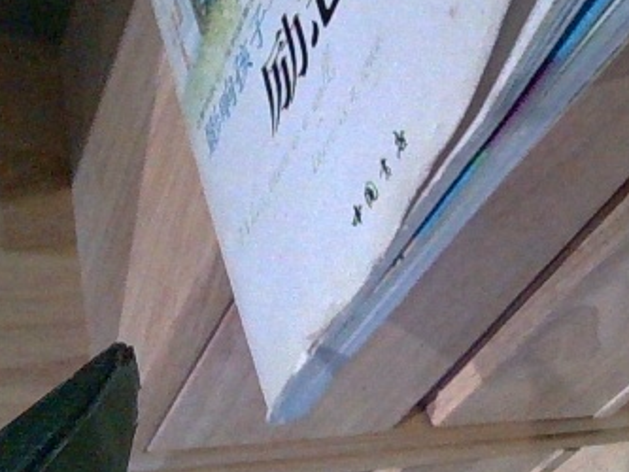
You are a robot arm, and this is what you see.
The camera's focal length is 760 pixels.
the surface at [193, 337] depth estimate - 0.272 metres
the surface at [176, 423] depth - 0.312 metres
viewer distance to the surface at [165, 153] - 0.290 metres
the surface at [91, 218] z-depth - 0.380 metres
